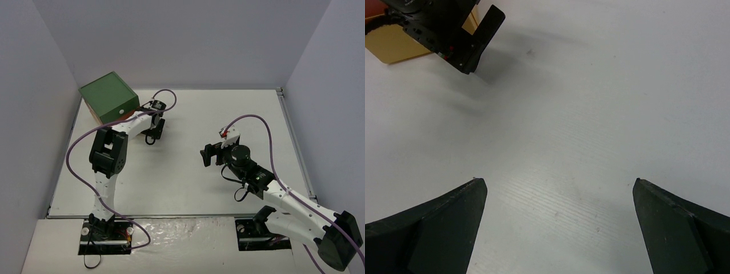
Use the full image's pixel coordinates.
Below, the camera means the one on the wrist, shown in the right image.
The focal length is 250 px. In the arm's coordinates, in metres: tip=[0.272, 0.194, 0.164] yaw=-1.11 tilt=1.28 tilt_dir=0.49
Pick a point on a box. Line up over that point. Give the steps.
Box: at (394, 47)
Spot straight below the gripper: (574, 223)
Error right in the picture ≈ -0.302 m
Error up in the picture ≈ 0.291 m
Picture right, in the arm's axes = (cos(yaw), sin(yaw)) = (cos(-1.11), sin(-1.11)) = (0.445, -0.896)
Picture up, in the arm's axes = (-sin(yaw), cos(yaw)) = (0.896, 0.445)
Move = error right · picture right + error up · picture up = -0.302 · (0.445, -0.896) + 0.291 · (0.896, 0.445) = (0.126, 0.400) m
New position = tip + move = (0.272, 0.194) + (0.126, 0.400) = (0.398, 0.594) m
Length of the move = √(0.126² + 0.400²) = 0.419 m
Lined up already (within 0.02 m)? 0.419 ≥ 0.02, so no
